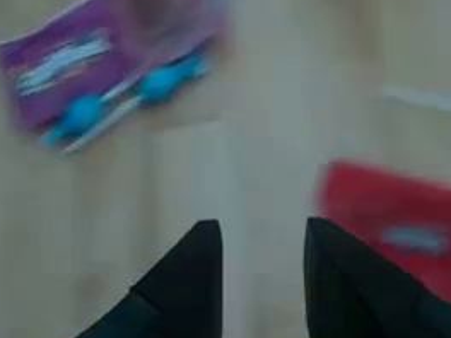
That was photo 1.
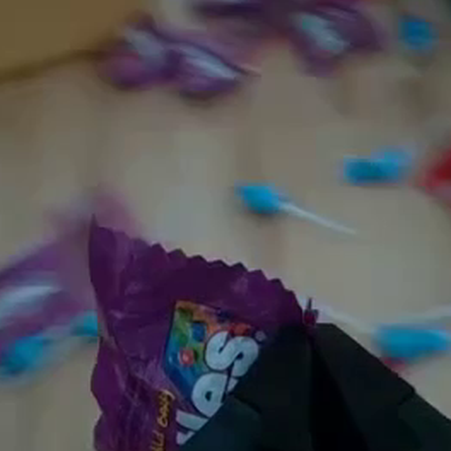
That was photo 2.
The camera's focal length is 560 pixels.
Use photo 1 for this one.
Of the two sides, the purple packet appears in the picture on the left.
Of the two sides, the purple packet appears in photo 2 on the left.
